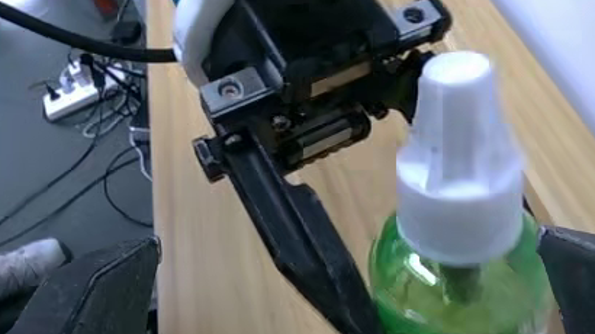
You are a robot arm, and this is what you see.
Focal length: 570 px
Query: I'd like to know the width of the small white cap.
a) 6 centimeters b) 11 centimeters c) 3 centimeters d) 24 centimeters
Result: c
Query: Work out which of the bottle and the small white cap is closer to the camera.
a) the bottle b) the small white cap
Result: b
